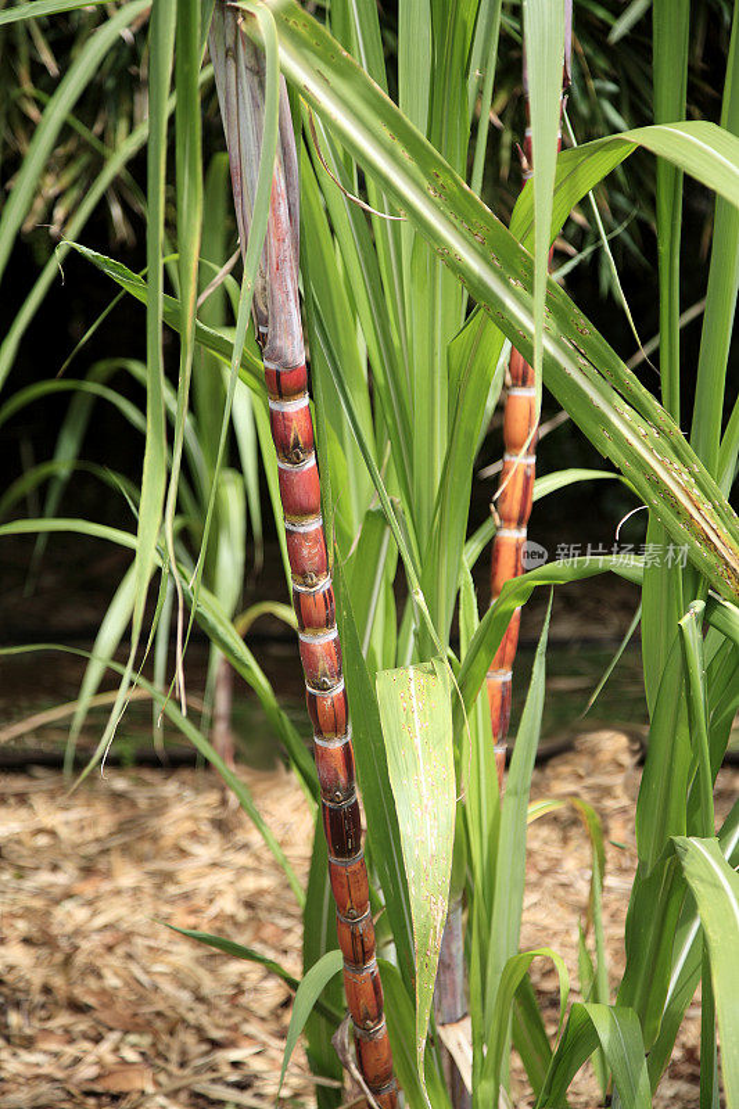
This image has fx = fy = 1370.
Could you estimate how far pixel <395, 329> is from the camera? Reply in plain English.
=> Its depth is about 125.6cm.
Could you estimate how far the sugarcane leaf @ <423, 808> is from the camera? Reply in plain English.
=> Its depth is about 112.1cm.
Could you estimate how far pixel <294, 379> is from the camera? Reply in plain English.
=> Its depth is about 111.8cm.
Could you estimate how far pixel <595, 387> is from the camera? Reply in plain English.
=> Its depth is about 105.3cm.
Could you estimate how far pixel <499, 291> is from the camera? Reply in plain English.
=> Its depth is about 103.4cm.
need distance pixel <595, 387> to the sugarcane leaf @ <423, 808>
Reply in plain English.
=> ~36.6cm
